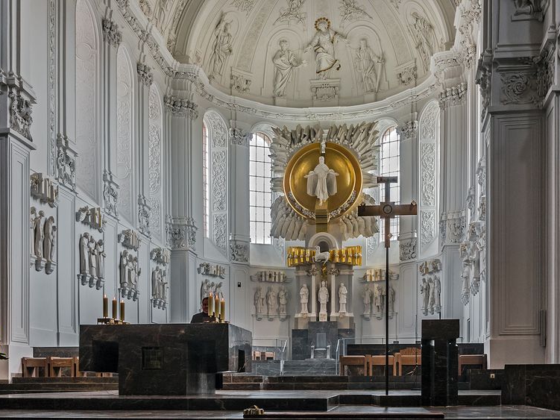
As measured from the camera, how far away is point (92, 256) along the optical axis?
21.1 metres

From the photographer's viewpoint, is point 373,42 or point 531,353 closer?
point 531,353

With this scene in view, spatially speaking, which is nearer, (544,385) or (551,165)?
(544,385)

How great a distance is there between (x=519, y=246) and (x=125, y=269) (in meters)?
12.7

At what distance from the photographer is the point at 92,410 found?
8747 mm

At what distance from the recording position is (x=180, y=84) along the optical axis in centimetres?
2946

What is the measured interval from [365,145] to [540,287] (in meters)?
19.2

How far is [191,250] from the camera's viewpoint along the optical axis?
95.0ft

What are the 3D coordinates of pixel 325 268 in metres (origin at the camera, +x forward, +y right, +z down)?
(30.76, 1.54, 1.99)

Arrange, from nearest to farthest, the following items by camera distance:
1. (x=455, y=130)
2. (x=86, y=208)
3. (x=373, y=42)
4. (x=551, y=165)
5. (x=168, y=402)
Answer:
(x=168, y=402)
(x=551, y=165)
(x=86, y=208)
(x=455, y=130)
(x=373, y=42)

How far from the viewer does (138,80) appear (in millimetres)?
26059

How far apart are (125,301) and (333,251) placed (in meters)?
9.11

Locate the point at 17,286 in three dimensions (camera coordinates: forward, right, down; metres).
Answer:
(14.75, -4.26, 1.23)

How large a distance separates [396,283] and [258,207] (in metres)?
6.00

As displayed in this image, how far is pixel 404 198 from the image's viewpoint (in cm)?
3124

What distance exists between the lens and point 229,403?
868 cm

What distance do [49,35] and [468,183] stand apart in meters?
11.7

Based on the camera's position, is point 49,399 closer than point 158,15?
Yes

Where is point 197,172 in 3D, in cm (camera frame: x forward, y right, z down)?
(3021, -275, -124)

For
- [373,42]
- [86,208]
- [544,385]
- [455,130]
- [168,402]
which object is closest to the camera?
[168,402]

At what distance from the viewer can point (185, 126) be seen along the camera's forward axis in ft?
96.5

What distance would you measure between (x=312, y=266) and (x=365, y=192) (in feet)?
11.7

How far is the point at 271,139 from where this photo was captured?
110ft
